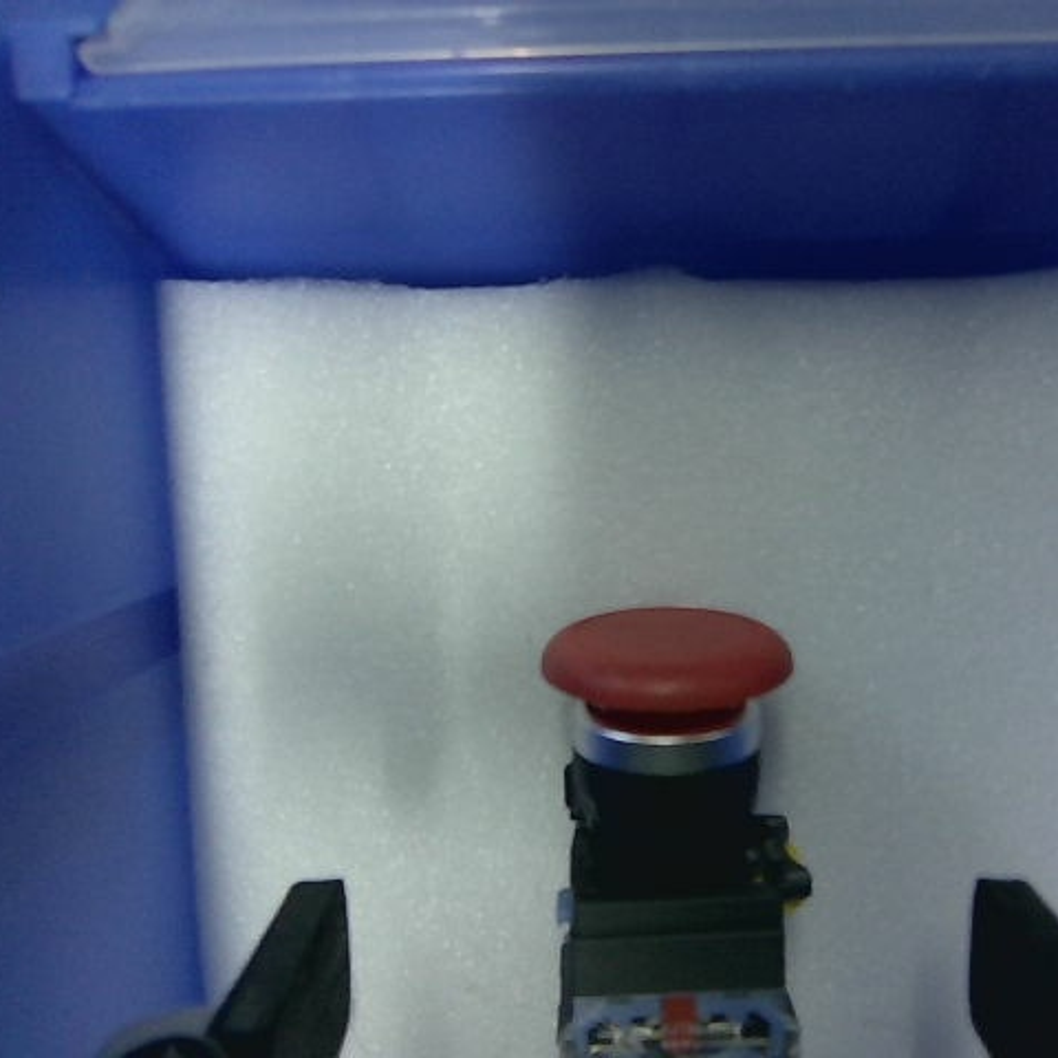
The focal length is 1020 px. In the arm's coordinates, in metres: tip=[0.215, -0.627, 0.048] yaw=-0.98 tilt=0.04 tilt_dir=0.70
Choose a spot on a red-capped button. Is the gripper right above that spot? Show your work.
Red-capped button: pixel (671, 816)
Where the gripper would land: (669, 899)
Gap right in the picture ≈ 0.000 m
Gap up in the picture ≈ 0.016 m
Picture right, in the arm's axes = (cos(yaw), sin(yaw)) = (cos(-0.98), sin(-0.98)) = (0.557, -0.830)
Picture up, in the arm's axes = (-sin(yaw), cos(yaw)) = (0.830, 0.557)
Move = gap right × picture right + gap up × picture up = 0.000 × (0.557, -0.830) + 0.016 × (0.830, 0.557) = (0.013, 0.009) m
Goal = tip + move = (0.215, -0.627) + (0.013, 0.009) = (0.228, -0.618) m
Length of the move = √(0.013² + 0.009²) = 0.016 m
Lined up (within 0.02 m)? 0.016 < 0.02, so yes
